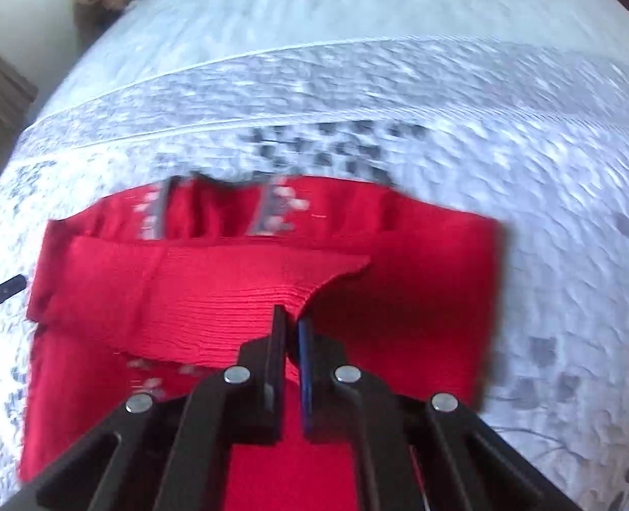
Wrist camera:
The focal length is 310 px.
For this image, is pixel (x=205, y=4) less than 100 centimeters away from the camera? yes
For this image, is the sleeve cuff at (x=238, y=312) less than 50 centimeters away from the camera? yes
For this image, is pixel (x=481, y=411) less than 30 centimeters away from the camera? yes
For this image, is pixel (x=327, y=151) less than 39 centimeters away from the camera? yes
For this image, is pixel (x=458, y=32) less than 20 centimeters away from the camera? no
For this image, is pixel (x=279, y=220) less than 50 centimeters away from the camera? yes
